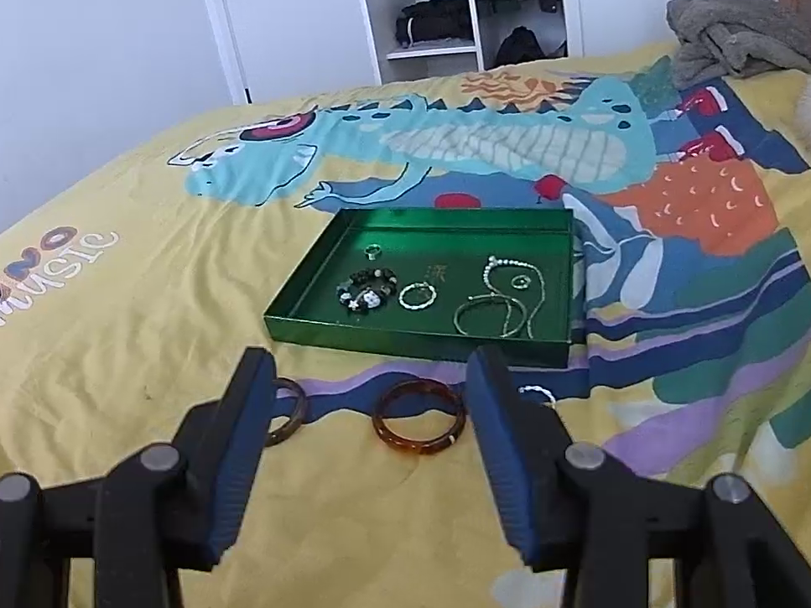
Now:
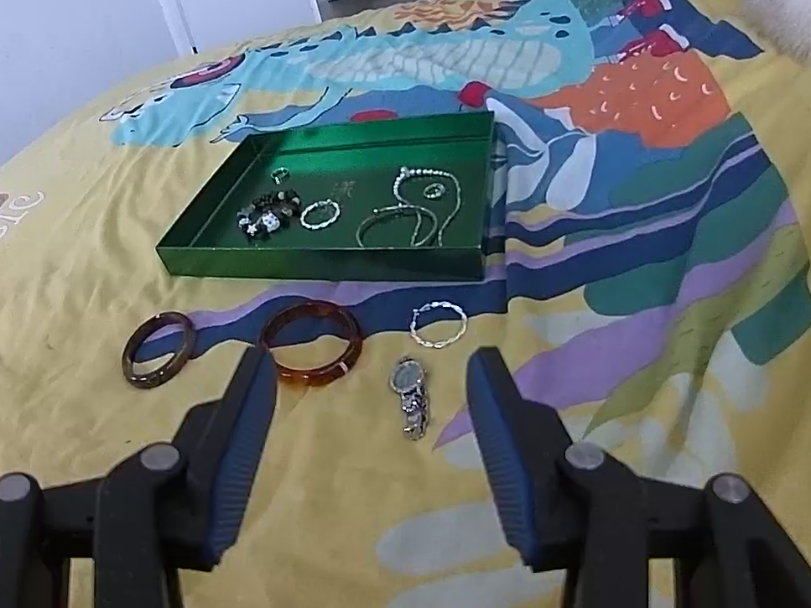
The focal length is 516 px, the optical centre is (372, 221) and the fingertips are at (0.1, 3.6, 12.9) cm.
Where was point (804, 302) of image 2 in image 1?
out of view
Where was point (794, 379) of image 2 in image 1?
out of view
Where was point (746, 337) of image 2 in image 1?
[780, 426]
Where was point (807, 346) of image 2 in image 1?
out of view
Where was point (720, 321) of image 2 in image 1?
[761, 413]
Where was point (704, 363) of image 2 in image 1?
[746, 446]
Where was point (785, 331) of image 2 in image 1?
out of view
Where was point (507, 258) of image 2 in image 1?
[589, 351]
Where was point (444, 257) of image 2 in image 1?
[534, 347]
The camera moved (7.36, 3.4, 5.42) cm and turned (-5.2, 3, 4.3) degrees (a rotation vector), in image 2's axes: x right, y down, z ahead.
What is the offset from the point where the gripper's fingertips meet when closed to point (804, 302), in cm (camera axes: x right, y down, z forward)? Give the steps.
Same point in image 1: out of view, so can't triangulate
Estimated depth ≈ 20.1 cm
Right of the camera ≈ 23.2 cm
Down from the camera ≈ 4.3 cm
From the fingertips = (right, down, depth) - fingertips = (23.2, 4.3, 20.1) - (0.1, 3.6, 12.9) = (23.1, 0.7, 7.2) cm
Between the fingers? no
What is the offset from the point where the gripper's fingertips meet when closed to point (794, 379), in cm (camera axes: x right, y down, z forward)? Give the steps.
Same point in image 1: out of view, so can't triangulate
Estimated depth ≈ 18.0 cm
Right of the camera ≈ 20.7 cm
Down from the camera ≈ 7.7 cm
From the fingertips = (right, down, depth) - fingertips = (20.7, 7.7, 18.0) - (0.1, 3.6, 12.9) = (20.6, 4.1, 5.1) cm
Between the fingers? no
